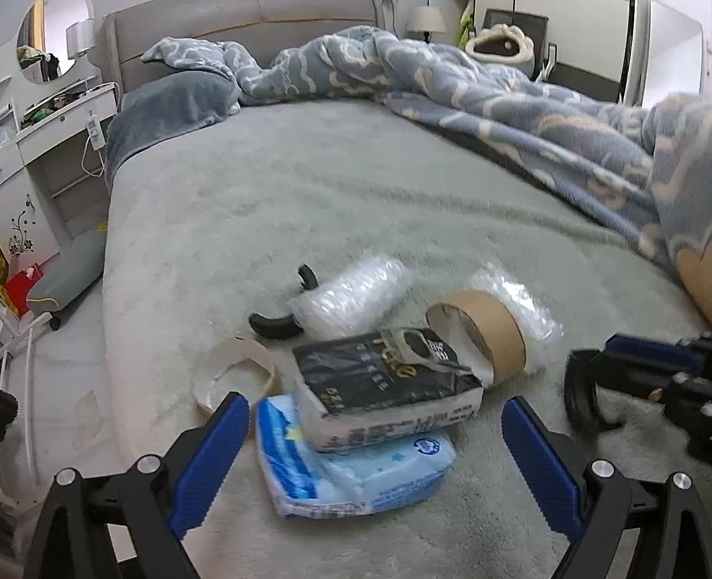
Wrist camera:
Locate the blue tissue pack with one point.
(360, 476)

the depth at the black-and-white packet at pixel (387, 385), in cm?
12.3

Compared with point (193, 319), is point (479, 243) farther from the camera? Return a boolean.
True

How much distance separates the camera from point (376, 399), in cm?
11.8

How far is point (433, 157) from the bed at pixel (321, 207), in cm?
20.0

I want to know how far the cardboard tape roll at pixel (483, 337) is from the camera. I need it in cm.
13.7

